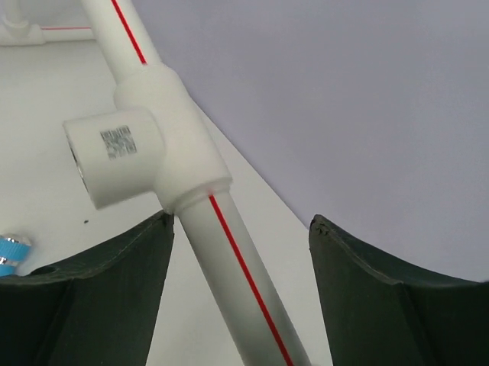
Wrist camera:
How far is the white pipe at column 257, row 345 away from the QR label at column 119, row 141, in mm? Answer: Roughly 103 millimeters.
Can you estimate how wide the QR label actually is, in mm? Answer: Roughly 11 millimeters.
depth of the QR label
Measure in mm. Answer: Roughly 119 millimeters.
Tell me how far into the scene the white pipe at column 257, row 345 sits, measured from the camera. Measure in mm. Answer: Roughly 128 millimeters.
